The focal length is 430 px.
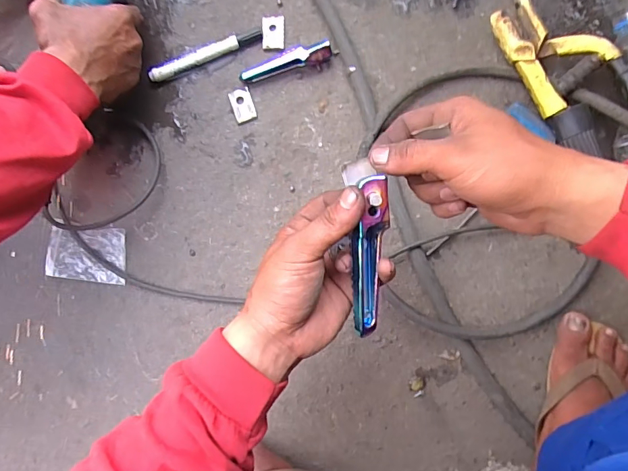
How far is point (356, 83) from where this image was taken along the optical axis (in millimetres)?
478

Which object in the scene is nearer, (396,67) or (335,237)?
(335,237)

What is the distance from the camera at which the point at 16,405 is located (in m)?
0.523

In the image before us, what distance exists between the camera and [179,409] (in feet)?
0.850

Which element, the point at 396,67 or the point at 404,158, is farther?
the point at 396,67

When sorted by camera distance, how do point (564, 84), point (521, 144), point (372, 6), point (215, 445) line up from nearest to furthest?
point (521, 144) < point (215, 445) < point (564, 84) < point (372, 6)

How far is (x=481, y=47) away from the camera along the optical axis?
18.72 inches

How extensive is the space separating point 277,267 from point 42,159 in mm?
220

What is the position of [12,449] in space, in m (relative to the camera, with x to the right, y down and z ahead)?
(-0.379, 0.268, 0.535)

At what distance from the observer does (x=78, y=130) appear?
0.366 meters

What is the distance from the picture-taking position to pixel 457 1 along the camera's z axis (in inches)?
18.58

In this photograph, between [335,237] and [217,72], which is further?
[217,72]

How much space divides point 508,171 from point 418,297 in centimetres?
27.8

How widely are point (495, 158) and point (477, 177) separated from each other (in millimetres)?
14

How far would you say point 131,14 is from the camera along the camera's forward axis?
423 mm

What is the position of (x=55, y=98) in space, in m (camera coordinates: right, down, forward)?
(-0.211, -0.111, 0.347)

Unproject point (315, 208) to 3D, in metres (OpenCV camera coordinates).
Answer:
(0.001, -0.020, 0.309)

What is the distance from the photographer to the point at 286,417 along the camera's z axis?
512mm

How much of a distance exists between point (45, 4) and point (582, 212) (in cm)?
46.7

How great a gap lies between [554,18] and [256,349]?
1.563ft

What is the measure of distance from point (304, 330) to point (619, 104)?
404 mm

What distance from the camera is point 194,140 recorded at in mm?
506

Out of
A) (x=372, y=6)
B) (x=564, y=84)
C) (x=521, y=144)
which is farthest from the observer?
(x=372, y=6)
